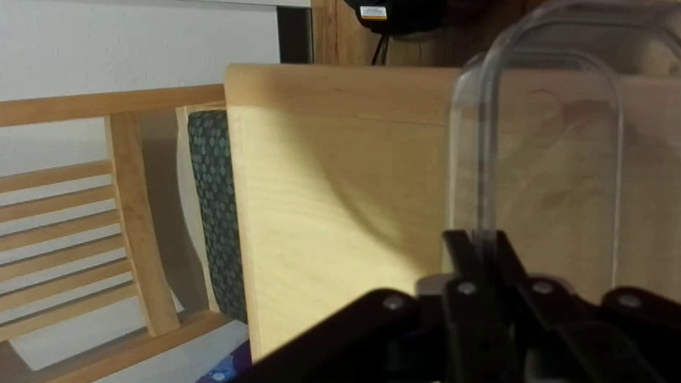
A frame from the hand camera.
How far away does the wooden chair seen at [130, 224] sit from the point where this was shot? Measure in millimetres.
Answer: 959
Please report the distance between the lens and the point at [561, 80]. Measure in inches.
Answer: 8.0
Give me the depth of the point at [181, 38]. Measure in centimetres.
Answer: 104.4
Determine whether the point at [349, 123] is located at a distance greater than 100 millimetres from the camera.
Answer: yep
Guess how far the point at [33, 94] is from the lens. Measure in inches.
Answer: 34.4
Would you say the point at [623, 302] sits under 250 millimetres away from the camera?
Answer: yep
